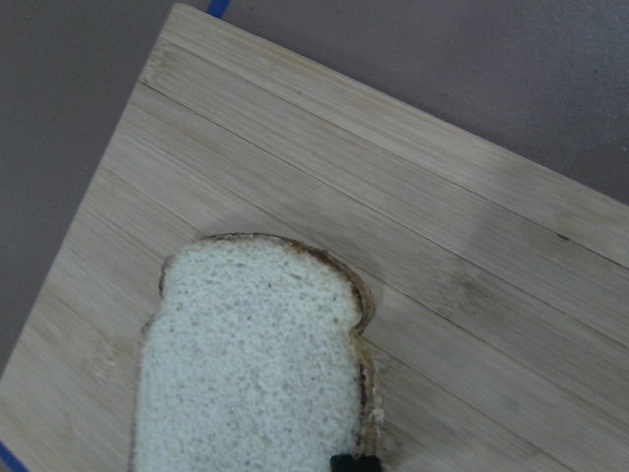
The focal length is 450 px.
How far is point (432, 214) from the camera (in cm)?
17.2
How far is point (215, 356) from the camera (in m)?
0.162
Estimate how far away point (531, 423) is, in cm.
15.7
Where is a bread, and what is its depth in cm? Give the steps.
Position in the image: (257, 371)
Edges: (142, 353), (367, 353)
Size in pixels = 367 − 142 = 225 px
True size ≈ 8.6 cm
Distance from the camera = focal length × true size ÷ size in pixels = 450 × 8.6 ÷ 225 = 17.2 cm
